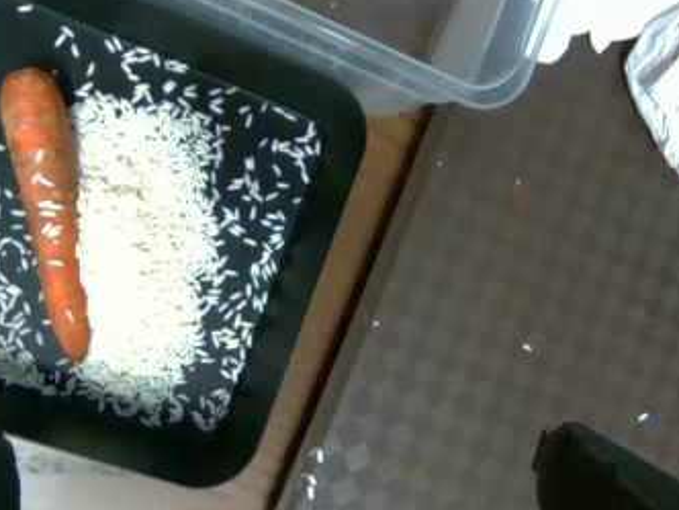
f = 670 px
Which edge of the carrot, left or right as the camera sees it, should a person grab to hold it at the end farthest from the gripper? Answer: Left
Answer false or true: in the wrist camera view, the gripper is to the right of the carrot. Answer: True
